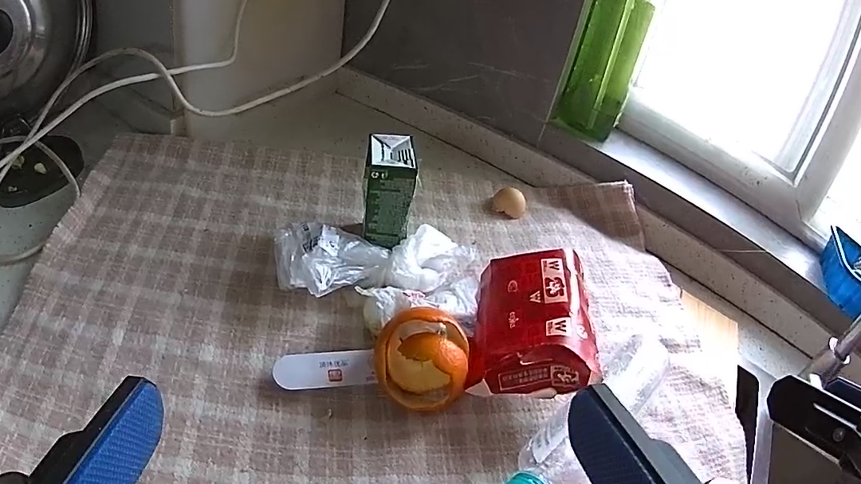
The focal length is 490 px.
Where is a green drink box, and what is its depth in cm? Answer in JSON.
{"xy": [391, 191], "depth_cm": 40.5}
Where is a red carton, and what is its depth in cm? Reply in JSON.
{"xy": [537, 323], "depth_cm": 32.6}
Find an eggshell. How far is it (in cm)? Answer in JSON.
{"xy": [509, 202], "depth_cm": 54.2}
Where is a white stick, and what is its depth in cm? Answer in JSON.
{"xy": [323, 369], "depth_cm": 34.8}
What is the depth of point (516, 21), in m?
0.541
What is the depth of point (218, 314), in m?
0.391
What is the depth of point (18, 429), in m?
0.275
